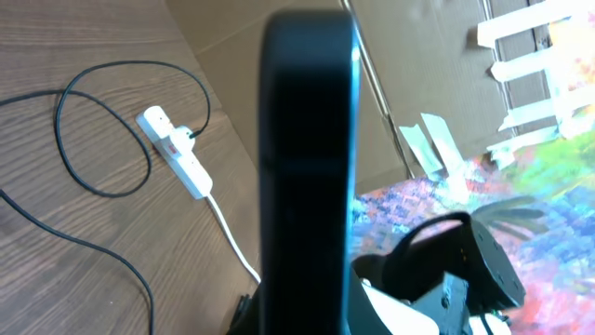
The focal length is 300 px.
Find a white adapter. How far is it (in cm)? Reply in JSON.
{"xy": [170, 139], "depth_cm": 56.1}
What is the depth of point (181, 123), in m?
0.69
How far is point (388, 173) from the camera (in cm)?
95.0
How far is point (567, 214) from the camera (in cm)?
94.9
